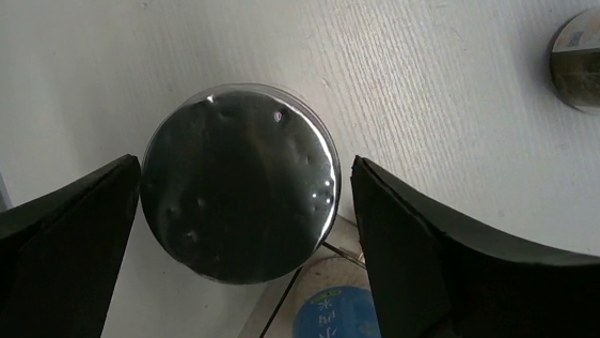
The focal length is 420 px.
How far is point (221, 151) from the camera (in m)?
0.115
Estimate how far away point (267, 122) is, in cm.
11.4
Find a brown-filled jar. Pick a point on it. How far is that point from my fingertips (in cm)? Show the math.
Where the fingertips would meet: pixel (245, 166), depth ≈ 14.9 cm
Brown-filled jar: pixel (577, 59), depth ≈ 22.0 cm
Ahead = object depth − fingertip depth = 22.0 − 14.9 = 7.1 cm
Right of the fingertips ≈ 17.3 cm
Down from the fingertips ≈ -4.9 cm
Straight-line distance = √(ahead² + right² + down²) = √(7.1² + 17.3² + (-4.9)²) = 19.3 cm
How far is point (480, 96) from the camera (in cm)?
25.2
